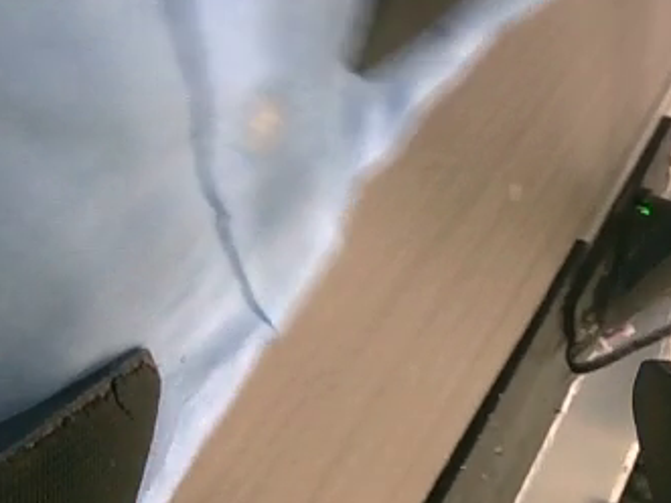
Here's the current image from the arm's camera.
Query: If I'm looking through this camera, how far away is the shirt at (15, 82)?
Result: approx. 4.6 inches
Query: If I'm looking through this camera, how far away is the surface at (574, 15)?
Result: approx. 13.7 inches
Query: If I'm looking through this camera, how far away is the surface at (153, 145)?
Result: approx. 5.6 inches
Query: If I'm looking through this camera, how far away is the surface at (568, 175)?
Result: approx. 16.0 inches
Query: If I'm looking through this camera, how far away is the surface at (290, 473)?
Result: approx. 9.7 inches
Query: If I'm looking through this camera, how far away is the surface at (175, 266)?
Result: approx. 6.3 inches
